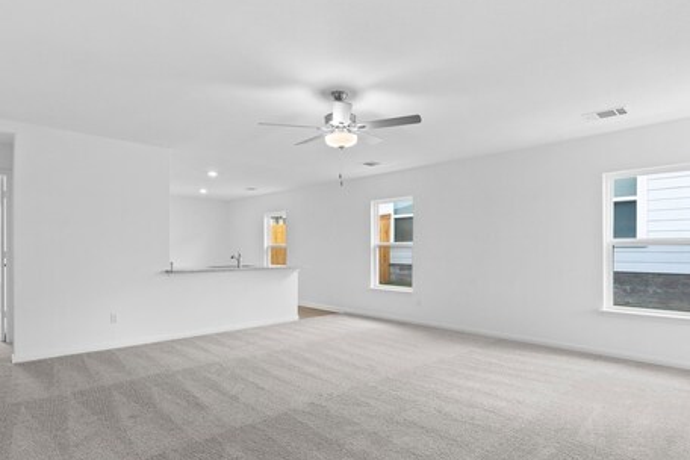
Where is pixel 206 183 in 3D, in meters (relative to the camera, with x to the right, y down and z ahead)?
(-2.80, -0.91, 8.73)

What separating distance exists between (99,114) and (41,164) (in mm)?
1052

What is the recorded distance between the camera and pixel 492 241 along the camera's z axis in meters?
5.86

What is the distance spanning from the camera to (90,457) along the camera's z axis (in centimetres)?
240

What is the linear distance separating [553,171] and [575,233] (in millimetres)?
844

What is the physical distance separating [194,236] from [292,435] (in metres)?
8.95

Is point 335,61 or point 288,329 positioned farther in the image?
point 288,329

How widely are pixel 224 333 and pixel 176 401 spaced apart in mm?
2743

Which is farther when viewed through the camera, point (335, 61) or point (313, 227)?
point (313, 227)

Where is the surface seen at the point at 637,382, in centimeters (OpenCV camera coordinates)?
(273, 142, 370)

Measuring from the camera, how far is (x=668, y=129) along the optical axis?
4362 millimetres

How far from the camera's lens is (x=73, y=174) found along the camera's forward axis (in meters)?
5.00

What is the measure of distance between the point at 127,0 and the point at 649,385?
16.2 feet

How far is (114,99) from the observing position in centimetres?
397

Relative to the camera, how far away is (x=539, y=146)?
540 cm

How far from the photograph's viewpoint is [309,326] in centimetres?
657

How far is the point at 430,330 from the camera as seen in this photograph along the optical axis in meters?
6.21

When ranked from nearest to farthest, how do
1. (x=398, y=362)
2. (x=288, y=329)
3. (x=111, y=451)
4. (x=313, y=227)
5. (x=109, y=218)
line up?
(x=111, y=451) → (x=398, y=362) → (x=109, y=218) → (x=288, y=329) → (x=313, y=227)

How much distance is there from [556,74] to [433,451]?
292 cm

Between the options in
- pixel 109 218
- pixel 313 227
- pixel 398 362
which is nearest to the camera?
pixel 398 362

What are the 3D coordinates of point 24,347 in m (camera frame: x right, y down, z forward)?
(-3.42, 1.27, 4.59)

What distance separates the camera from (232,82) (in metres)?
3.55

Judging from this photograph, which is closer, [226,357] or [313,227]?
[226,357]
